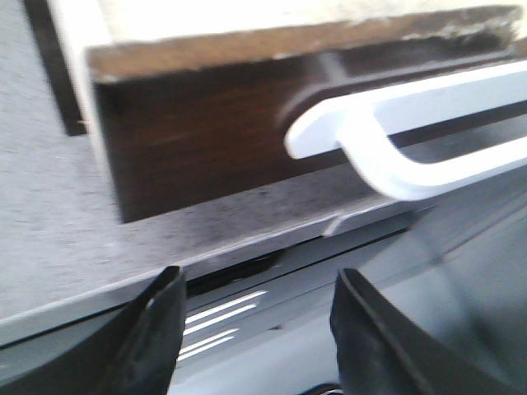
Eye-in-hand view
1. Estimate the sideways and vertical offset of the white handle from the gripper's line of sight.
3.0 cm right, 4.4 cm up.
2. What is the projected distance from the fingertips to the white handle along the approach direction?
About 3.0 cm.
